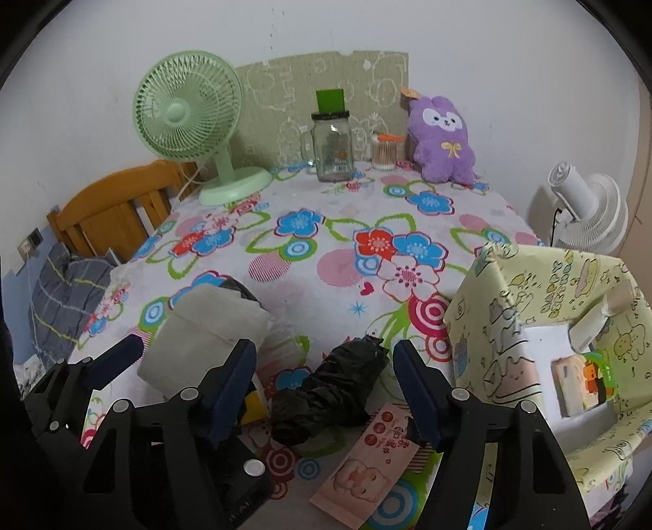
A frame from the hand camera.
What's the z-distance of the spot at pixel (496, 292) from the camera? Round it.
11 centimeters
Which is farther from the spot the photo was taken from, the spot at pixel (249, 288) or the spot at pixel (190, 138)?
the spot at pixel (190, 138)
Depth check: is the spot at pixel (131, 366) in front of the spot at pixel (107, 296) from the camera's point of view?
yes
Looking at this photo, is the spot at pixel (399, 233) or the spot at pixel (386, 444) farther from where the picture was taken?
the spot at pixel (399, 233)
how far away is the spot at pixel (496, 292) from the spot at pixel (190, 138)
Round it.
47 centimeters
How far is the spot at pixel (399, 233) to the spot at pixel (249, 288)? Round it.
21 centimeters
